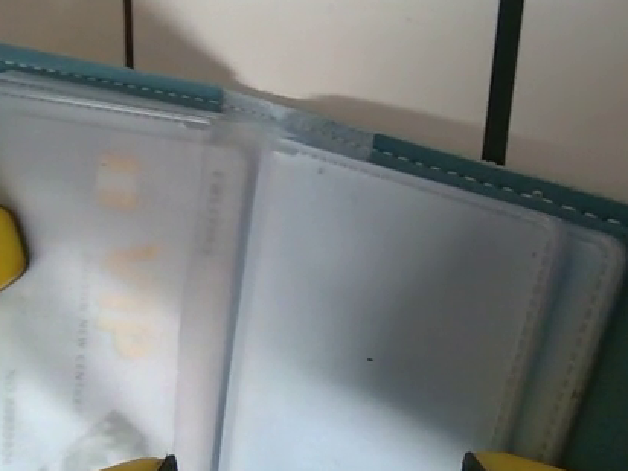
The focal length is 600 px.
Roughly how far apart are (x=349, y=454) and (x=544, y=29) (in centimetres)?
7.8

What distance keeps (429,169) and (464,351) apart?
0.096ft

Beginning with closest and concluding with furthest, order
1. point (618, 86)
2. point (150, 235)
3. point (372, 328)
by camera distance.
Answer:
point (618, 86), point (372, 328), point (150, 235)

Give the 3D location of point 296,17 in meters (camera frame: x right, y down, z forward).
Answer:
(-0.003, -0.042, 0.117)

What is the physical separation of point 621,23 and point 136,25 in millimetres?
112

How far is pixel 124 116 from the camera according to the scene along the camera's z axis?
12.2 cm

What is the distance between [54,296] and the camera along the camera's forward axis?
135mm

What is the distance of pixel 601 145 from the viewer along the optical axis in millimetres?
85

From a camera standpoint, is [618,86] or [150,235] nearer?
[618,86]

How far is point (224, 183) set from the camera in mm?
118

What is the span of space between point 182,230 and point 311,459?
0.05 meters

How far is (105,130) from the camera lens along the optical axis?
0.12m

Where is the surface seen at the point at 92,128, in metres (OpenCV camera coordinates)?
(-0.046, -0.022, 0.124)

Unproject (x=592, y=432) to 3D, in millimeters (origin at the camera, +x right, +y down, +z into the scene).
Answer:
(41, 29, 87)

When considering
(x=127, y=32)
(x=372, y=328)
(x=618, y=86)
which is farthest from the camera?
(x=127, y=32)

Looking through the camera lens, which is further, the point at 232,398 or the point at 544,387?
the point at 232,398

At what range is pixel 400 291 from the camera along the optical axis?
9.9cm

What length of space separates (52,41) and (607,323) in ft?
0.54

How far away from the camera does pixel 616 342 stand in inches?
3.32

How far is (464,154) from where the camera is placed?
0.10 metres

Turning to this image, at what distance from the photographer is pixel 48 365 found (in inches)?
5.48

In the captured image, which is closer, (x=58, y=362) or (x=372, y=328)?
(x=372, y=328)

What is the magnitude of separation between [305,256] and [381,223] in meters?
0.02
